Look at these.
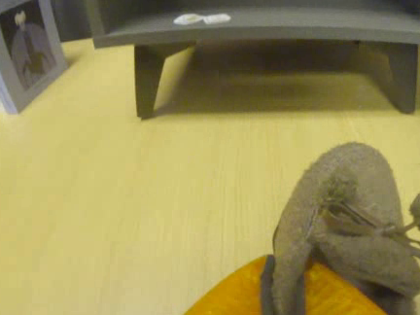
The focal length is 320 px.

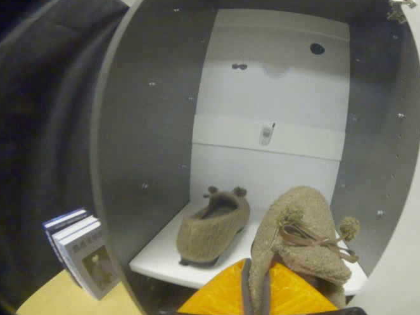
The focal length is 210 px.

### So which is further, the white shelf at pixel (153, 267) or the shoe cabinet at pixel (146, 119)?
The shoe cabinet

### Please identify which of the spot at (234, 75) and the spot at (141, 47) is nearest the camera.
The spot at (141, 47)

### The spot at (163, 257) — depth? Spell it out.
Twenty-six centimetres

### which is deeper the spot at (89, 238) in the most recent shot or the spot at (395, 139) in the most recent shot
The spot at (89, 238) in the most recent shot

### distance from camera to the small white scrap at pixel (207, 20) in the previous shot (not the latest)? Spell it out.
Twenty-nine centimetres

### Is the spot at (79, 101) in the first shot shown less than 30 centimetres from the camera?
No

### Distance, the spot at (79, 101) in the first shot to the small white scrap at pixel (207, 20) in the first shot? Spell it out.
Twenty-five centimetres

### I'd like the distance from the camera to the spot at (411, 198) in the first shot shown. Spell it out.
Twenty-five centimetres

